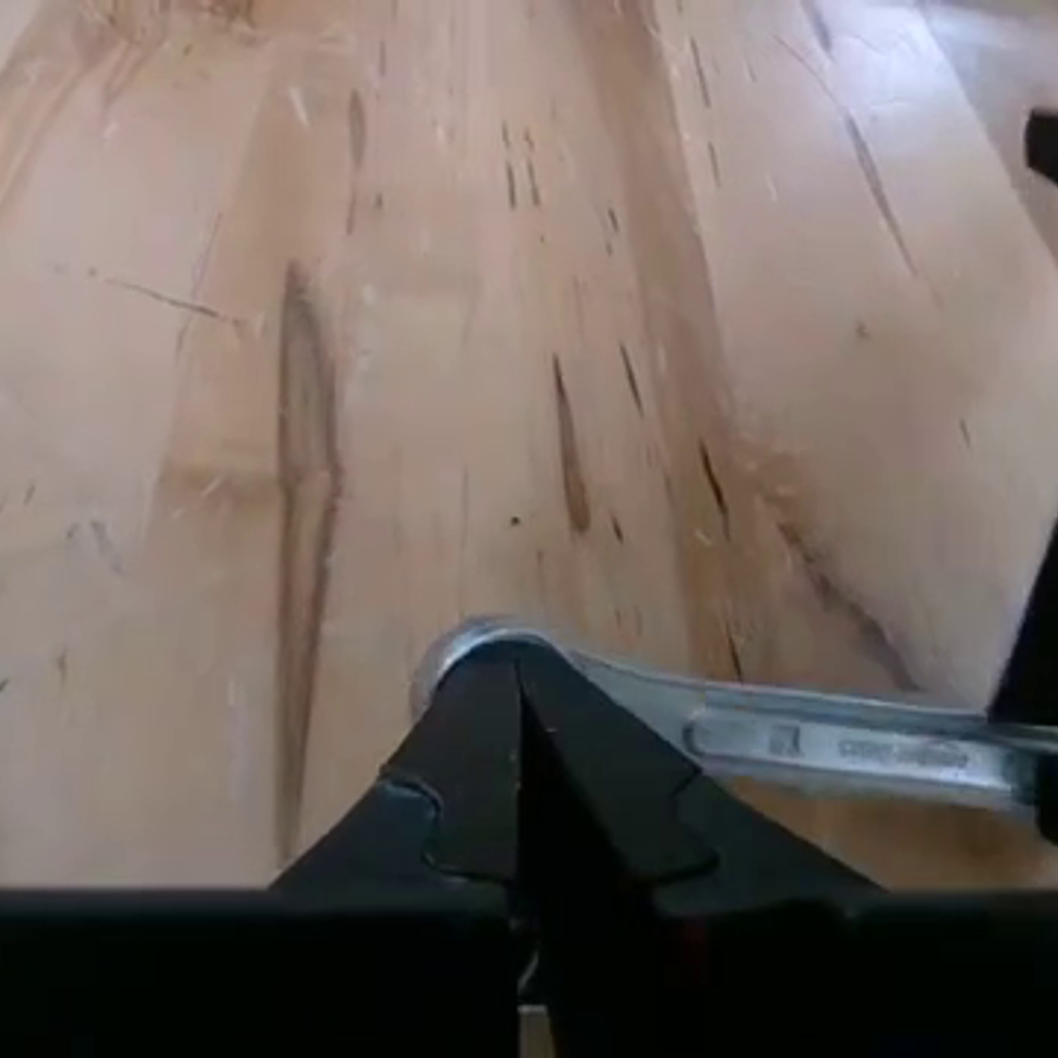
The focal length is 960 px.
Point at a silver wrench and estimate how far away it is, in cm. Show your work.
Position in the image: (839, 745)
Edges: (745, 774), (762, 688)
Span in the image = sqrt((762 - 745)^2 + (774 - 688)^2) = 88 px
Physical span: about 1.1 cm
Distance = focal length * physical span / span in the image = 960 * 1.1 / 88 = 12.0 cm
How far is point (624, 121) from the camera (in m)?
0.20
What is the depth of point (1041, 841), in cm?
12.3
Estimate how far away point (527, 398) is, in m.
0.15
